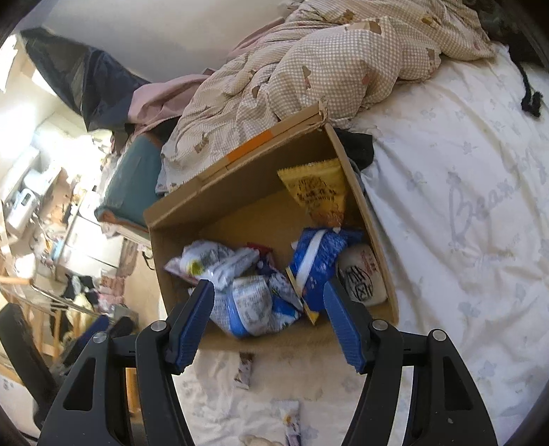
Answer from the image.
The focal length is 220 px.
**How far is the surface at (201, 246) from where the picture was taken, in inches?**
11.3 in.

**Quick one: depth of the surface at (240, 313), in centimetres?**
20.7 cm.

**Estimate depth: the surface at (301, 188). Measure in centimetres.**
20.4 cm.

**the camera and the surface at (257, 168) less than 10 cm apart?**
No.

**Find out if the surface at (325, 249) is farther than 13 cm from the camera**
Yes.

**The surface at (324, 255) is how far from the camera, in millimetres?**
203 mm.

